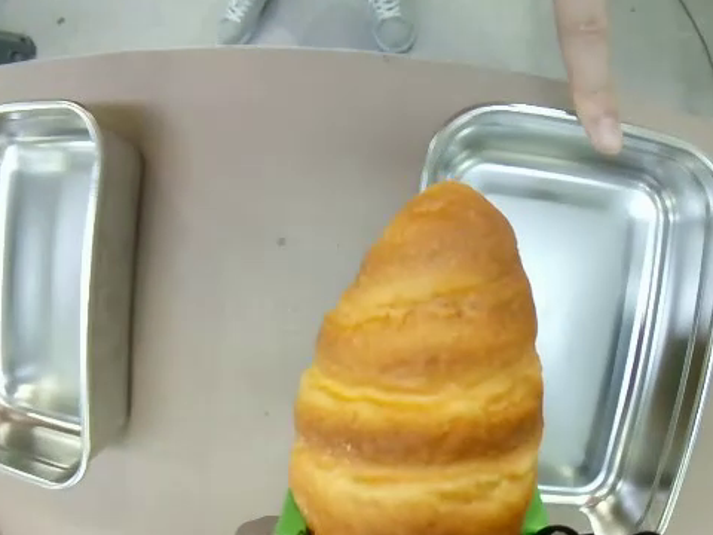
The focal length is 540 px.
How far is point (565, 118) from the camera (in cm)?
18.3
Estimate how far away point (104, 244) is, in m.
0.21
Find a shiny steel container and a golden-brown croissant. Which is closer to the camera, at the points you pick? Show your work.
Shiny steel container: at (651, 336), depth: about 23.6 cm
Golden-brown croissant: at (418, 409), depth: about 10.5 cm
Compare the depths: 10.5 < 23.6
Answer: golden-brown croissant
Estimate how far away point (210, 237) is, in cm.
25.3
